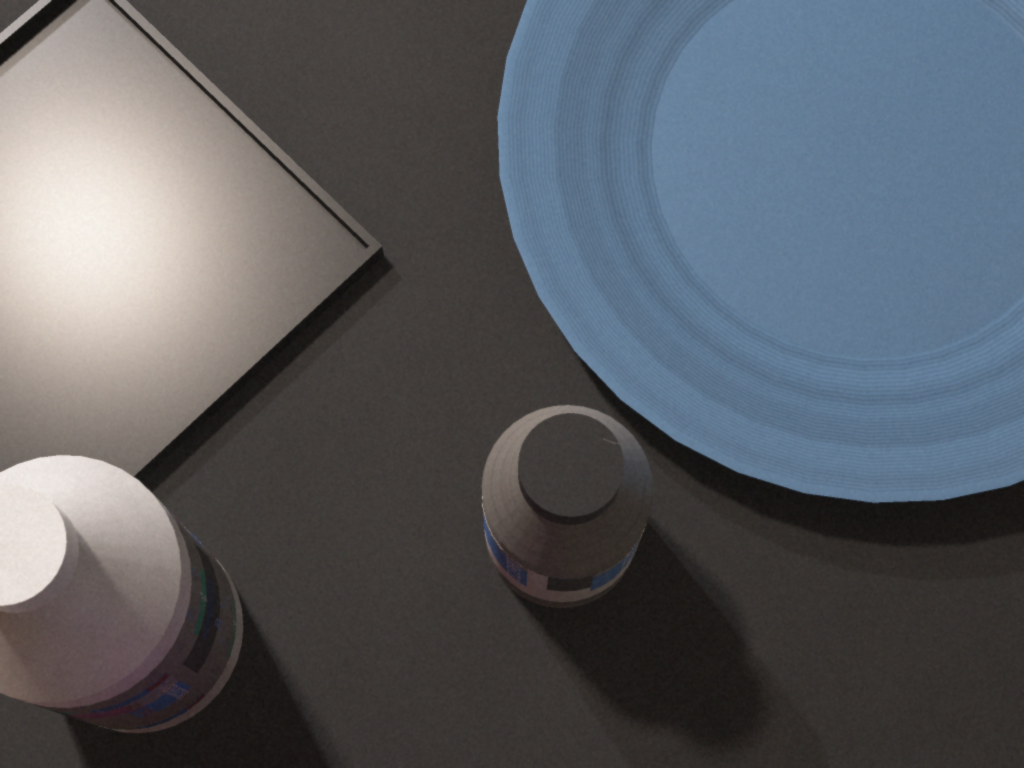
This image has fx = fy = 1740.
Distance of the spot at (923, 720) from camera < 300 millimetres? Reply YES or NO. NO
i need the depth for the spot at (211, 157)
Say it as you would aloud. six hundred twenty-seven millimetres
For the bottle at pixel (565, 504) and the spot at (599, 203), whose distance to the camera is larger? the spot at (599, 203)
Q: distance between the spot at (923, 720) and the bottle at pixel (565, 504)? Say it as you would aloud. one hundred sixty-nine millimetres
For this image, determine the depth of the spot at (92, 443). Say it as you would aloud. five hundred ninety-nine millimetres
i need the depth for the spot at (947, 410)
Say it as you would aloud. five hundred ninety-three millimetres
